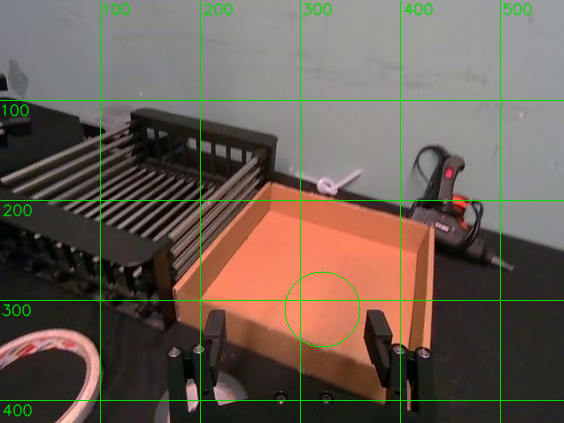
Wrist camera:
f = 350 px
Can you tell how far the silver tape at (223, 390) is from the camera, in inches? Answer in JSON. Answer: {"value_in": 9.1}
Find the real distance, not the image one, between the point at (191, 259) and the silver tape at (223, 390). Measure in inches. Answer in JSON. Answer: {"value_in": 4.7}
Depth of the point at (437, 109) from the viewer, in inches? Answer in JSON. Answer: {"value_in": 16.2}
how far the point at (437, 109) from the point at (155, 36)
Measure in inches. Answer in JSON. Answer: {"value_in": 16.8}
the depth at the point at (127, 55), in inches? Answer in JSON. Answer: {"value_in": 22.5}
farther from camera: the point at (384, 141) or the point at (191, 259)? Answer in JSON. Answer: {"value": "point at (384, 141)"}
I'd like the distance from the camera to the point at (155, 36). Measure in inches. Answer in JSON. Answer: {"value_in": 20.9}
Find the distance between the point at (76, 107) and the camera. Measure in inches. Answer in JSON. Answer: {"value_in": 27.4}
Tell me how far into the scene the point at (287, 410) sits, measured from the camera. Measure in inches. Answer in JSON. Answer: {"value_in": 4.5}
